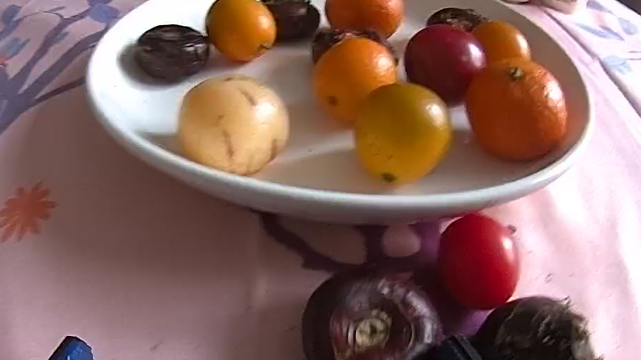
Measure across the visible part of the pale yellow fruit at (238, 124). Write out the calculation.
Real span ≈ 4.1 cm
Edges: (181, 107), (286, 139)
Span in pixels = √((286 − 181)² + (139 − 107)²) = 110 px
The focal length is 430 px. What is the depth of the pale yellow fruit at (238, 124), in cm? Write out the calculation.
Depth = focal length × real span ÷ span in pixels = 430 × 4.1 ÷ 110 = 16.0 cm
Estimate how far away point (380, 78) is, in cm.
16.7
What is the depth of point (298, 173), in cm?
16.4
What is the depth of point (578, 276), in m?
0.137
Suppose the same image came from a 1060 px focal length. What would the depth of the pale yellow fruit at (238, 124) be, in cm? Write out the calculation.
Depth = focal length × real span ÷ span in pixels = 1060 × 4.1 ÷ 110 = 39.5 cm
